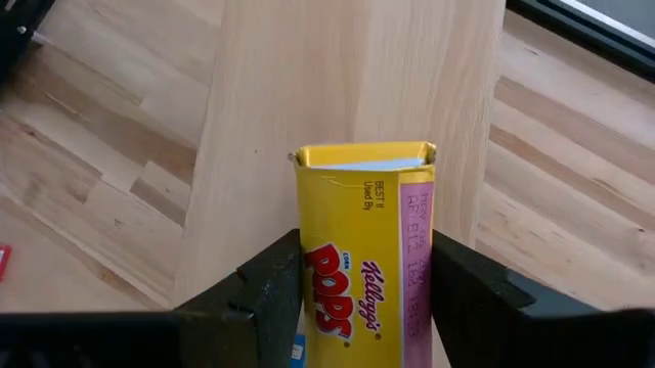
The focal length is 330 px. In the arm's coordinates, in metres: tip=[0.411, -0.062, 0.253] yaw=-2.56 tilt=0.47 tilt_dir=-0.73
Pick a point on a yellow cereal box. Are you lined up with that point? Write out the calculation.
Yellow cereal box: at (358, 235)
Going straight down, the gripper lands at: (367, 240)
Error right in the picture ≈ -0.001 m
Error up in the picture ≈ 0.003 m
Picture right, in the arm's axes = (cos(yaw), sin(yaw)) = (cos(-2.56), sin(-2.56)) = (-0.836, -0.549)
Picture up, in the arm's axes = (-sin(yaw), cos(yaw)) = (0.549, -0.836)
Move = error right · picture right + error up · picture up = -0.001 · (-0.836, -0.549) + 0.003 · (0.549, -0.836) = (0.002, -0.002) m
Goal = tip + move = (0.411, -0.062) + (0.002, -0.002) = (0.413, -0.064) m
Distance to move = √(0.002² + (-0.002)²) = 0.003 m
Lined up (within 0.02 m)? 0.003 < 0.02, so yes
